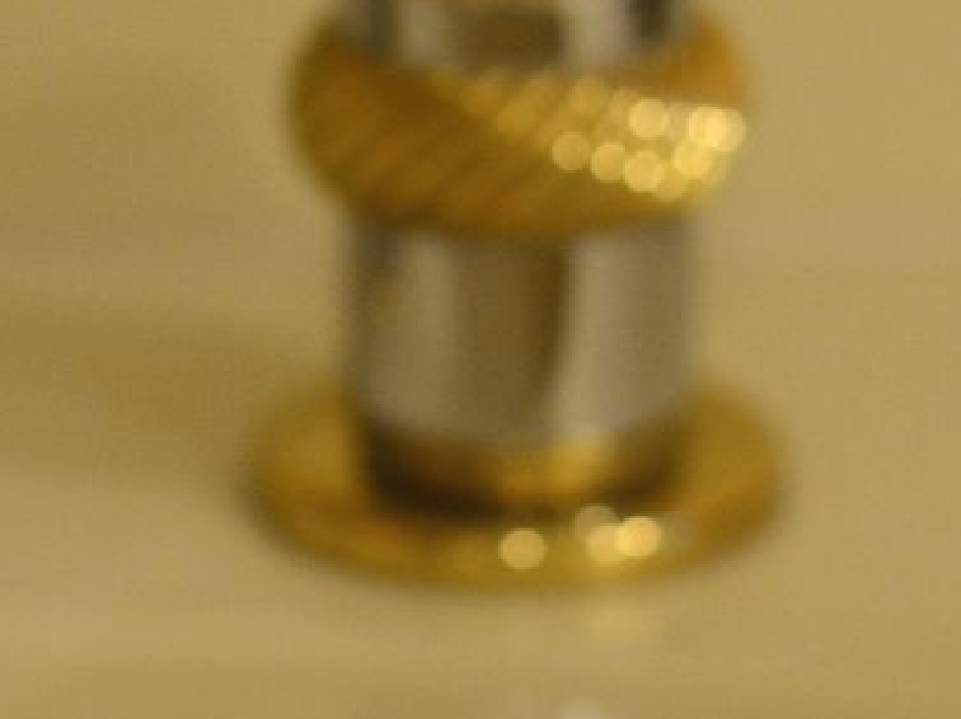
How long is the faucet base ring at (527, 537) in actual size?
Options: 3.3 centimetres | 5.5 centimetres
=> 5.5 centimetres
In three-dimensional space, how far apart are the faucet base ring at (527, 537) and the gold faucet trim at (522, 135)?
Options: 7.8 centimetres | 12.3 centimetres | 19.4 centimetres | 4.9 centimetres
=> 4.9 centimetres
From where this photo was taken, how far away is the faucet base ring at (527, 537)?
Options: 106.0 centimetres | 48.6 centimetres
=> 48.6 centimetres
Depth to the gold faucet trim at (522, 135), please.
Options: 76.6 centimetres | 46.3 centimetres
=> 46.3 centimetres
